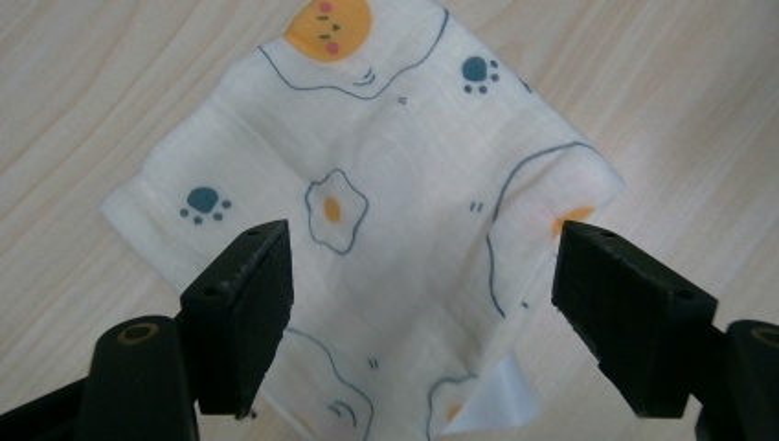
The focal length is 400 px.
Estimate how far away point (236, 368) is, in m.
0.069
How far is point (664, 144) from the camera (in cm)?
17.0
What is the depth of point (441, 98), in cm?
15.5
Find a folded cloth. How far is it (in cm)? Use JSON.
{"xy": [368, 212], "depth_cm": 14.6}
